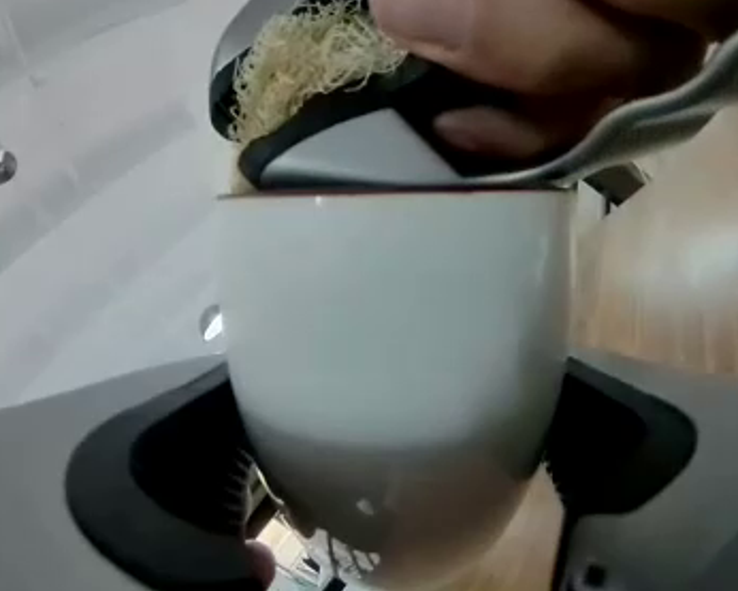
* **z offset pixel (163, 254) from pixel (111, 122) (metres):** 1.74
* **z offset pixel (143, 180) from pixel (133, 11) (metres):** 1.58
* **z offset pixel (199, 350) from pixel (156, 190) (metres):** 2.55
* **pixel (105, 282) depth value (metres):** 3.48
